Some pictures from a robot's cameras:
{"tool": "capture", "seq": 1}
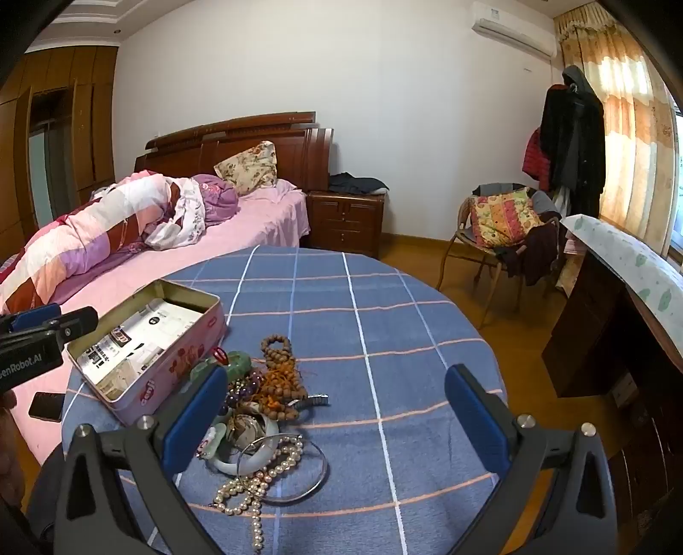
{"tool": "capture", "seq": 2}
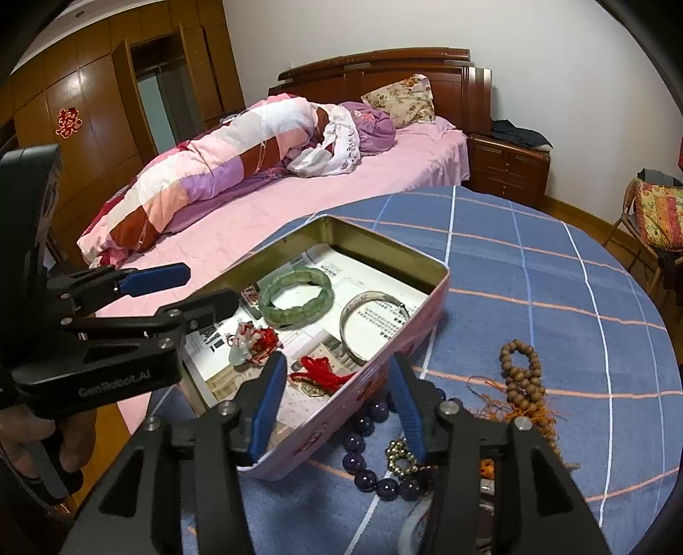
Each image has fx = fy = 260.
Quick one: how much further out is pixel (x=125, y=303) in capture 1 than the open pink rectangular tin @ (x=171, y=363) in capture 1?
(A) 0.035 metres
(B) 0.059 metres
(B) 0.059 metres
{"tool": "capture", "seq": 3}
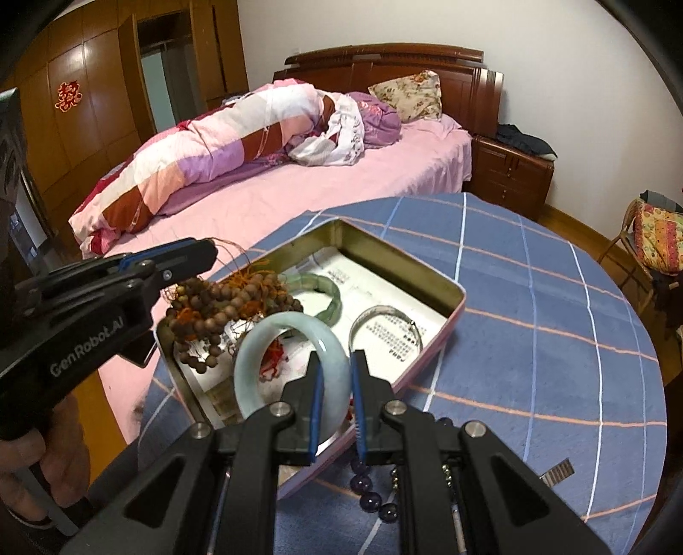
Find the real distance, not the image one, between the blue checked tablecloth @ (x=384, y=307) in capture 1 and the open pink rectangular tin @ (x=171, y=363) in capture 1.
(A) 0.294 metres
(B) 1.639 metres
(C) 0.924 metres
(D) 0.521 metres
(A) 0.294 metres
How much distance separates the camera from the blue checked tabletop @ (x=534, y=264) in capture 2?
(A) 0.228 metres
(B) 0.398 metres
(A) 0.228 metres
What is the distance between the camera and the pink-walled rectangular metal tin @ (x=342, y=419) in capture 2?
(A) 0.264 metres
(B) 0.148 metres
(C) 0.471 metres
(B) 0.148 metres
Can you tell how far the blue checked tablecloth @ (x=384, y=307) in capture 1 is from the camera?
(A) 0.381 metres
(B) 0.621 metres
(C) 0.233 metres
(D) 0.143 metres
(A) 0.381 metres
